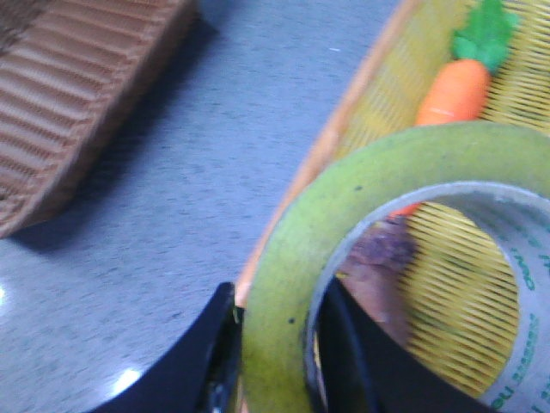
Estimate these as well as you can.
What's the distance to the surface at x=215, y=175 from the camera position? 36.9 centimetres
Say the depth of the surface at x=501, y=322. 28.0 centimetres
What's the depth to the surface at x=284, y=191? 35.3 centimetres
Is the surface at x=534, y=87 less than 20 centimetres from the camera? No
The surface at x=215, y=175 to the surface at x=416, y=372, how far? 31.1 centimetres
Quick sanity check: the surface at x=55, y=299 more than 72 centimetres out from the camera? No
